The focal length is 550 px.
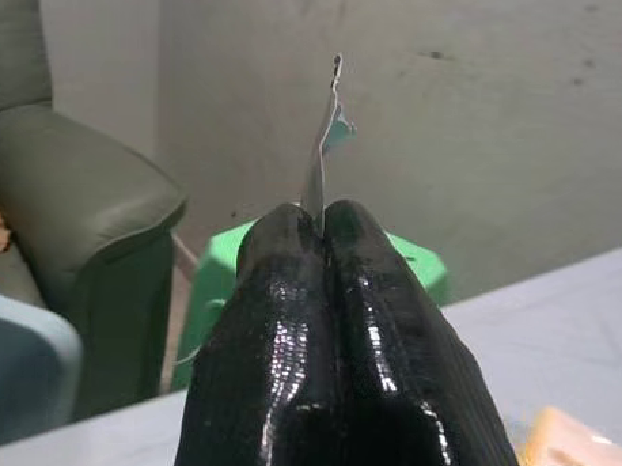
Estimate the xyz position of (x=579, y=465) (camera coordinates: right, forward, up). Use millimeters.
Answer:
(120, 268, -104)

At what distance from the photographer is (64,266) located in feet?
2.613

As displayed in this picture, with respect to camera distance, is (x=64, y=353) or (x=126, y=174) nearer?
(x=64, y=353)

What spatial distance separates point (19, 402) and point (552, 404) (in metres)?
0.434

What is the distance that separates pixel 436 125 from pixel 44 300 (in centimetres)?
65.5

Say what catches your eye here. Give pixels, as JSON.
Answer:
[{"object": "wrapper", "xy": [329, 136]}]

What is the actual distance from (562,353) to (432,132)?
1.744 feet

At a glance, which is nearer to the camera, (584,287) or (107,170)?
(584,287)

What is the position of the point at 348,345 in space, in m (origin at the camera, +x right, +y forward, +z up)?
(0.004, 0.066, -0.013)

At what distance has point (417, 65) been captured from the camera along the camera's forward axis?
857mm

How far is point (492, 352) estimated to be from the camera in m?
0.368

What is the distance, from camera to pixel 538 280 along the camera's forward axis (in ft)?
1.560

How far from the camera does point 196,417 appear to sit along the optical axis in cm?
5.9

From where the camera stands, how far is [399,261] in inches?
3.06

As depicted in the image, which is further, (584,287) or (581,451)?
(584,287)

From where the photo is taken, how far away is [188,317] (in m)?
0.798

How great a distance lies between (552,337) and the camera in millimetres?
400
